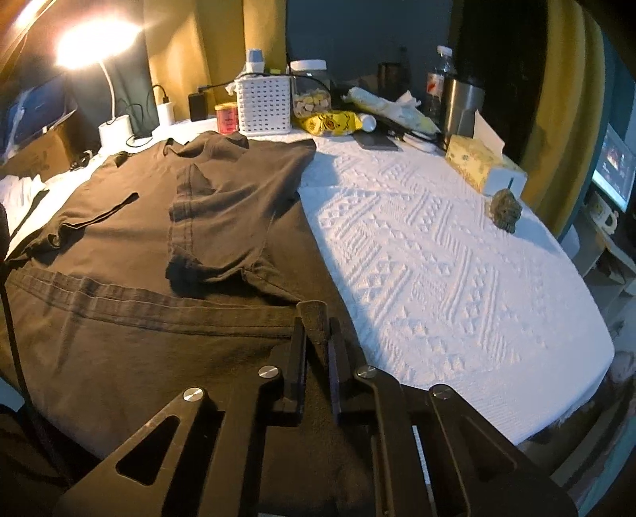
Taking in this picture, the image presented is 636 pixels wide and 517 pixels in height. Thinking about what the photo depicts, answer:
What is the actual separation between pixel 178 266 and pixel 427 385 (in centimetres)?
19.0

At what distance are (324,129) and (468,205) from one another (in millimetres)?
265

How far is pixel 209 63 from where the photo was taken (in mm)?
364

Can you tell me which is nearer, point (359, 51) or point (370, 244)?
point (370, 244)

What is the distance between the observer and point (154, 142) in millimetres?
416

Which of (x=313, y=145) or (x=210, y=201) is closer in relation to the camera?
(x=210, y=201)

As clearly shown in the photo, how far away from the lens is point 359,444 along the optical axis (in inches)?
3.85

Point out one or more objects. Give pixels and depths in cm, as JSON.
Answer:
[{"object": "white textured cover", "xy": [437, 279], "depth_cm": 18.1}, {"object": "brown T-shirt", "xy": [138, 238], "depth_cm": 19.9}]

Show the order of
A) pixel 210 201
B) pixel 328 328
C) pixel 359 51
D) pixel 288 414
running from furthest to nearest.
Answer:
pixel 359 51 → pixel 210 201 → pixel 328 328 → pixel 288 414

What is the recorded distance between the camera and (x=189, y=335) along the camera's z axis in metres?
0.14

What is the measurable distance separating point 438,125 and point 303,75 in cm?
27.4

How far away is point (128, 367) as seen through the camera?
112mm

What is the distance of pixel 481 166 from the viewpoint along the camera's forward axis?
267 mm

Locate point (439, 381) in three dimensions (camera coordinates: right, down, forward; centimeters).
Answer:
(7.7, 7.5, 12.3)

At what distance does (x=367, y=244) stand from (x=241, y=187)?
0.471 ft

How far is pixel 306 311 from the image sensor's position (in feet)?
0.41

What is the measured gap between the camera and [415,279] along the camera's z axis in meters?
0.18

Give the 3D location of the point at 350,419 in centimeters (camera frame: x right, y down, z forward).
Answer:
(1.1, 4.9, 6.4)
